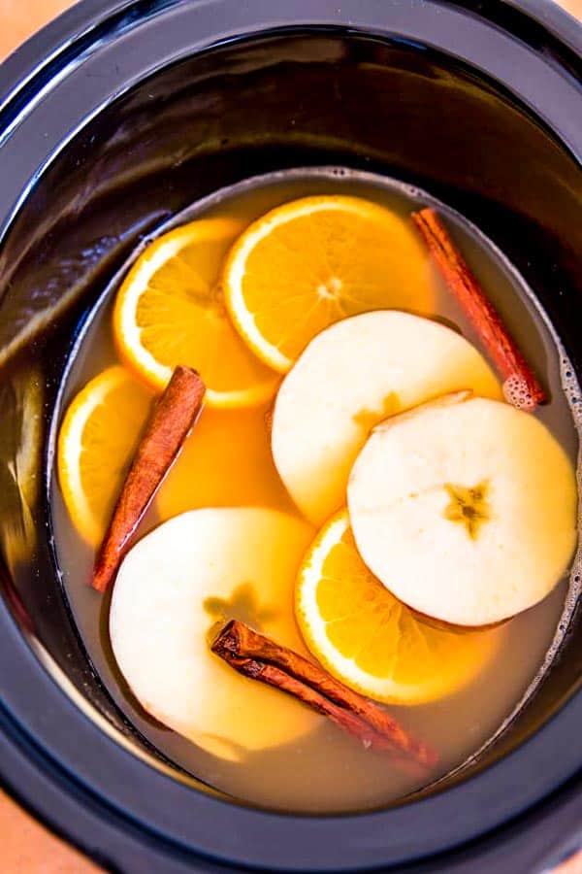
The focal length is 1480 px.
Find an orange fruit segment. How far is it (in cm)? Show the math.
Location: (321, 273)
Edge pixels: (226, 302), (418, 242)
Apparent span = √((418 - 226)² + (302 - 242)²) = 201 px
True span ≈ 6.9 cm
Depth = focal length × true span / apparent span = 1480 × 6.9 / 201 = 50.8 cm
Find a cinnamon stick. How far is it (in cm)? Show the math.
Location: (150, 466)
Edge pixels: (96, 587), (193, 371)
Apparent span = √((193 - 96)² + (587 - 371)²) = 237 px
True span ≈ 7.7 cm
Depth = focal length × true span / apparent span = 1480 × 7.7 / 237 = 48.1 cm
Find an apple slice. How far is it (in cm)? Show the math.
Location: (187, 617)
Edge pixels: (210, 510), (210, 751)
Apparent span = 751 - 510 = 241 px
True span ≈ 7.6 cm
Depth = focal length × true span / apparent span = 1480 × 7.6 / 241 = 46.7 cm
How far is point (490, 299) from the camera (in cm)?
50.8
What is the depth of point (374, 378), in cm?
48.9
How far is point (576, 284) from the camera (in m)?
0.475
